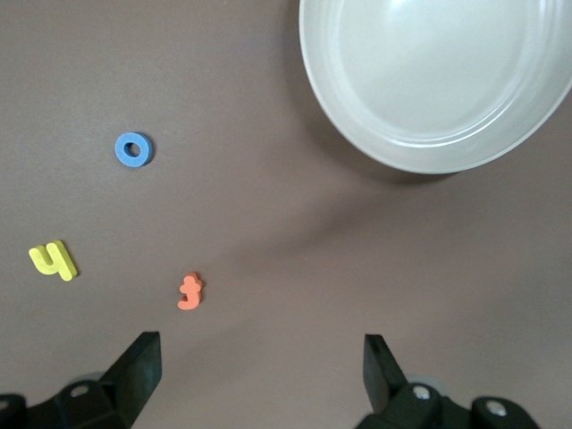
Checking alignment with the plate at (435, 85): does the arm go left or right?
right
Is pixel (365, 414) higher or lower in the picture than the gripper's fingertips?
lower
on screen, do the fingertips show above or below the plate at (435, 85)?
below
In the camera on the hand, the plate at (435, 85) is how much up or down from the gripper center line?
up 14.4 cm
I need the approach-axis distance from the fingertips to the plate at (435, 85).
10.5 cm
